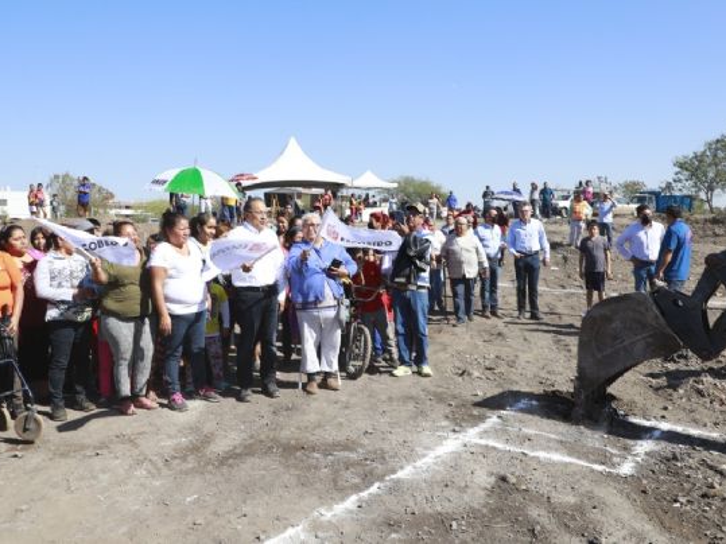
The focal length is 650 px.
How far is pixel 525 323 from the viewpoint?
11.0 meters

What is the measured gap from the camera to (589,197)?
1038 inches

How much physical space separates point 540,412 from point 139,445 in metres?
3.70

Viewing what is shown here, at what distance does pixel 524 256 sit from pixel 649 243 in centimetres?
199

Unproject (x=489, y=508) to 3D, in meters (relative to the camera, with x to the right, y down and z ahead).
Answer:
(0.86, 1.61, 4.36)

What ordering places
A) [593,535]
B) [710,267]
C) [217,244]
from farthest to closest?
[217,244], [710,267], [593,535]

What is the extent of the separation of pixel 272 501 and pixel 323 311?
2.63m

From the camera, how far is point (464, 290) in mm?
10809

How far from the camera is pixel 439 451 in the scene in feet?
17.4

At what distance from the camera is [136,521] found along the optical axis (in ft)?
13.8

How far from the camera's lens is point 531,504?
441 centimetres

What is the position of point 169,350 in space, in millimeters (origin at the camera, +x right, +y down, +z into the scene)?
(-1843, 750, 6183)

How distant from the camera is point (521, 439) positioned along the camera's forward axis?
555 centimetres

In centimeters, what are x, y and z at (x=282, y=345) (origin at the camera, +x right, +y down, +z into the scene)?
(-111, 101, 888)

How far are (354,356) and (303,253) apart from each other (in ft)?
5.28

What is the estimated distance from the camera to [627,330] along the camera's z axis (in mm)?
5436

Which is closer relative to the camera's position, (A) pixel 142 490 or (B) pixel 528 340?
(A) pixel 142 490

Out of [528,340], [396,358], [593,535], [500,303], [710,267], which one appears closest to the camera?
[593,535]

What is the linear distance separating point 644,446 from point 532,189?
26100mm

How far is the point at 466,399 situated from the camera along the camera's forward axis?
6.75 m

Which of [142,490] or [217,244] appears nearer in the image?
[142,490]

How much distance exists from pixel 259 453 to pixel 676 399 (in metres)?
4.34

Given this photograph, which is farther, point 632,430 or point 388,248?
point 388,248
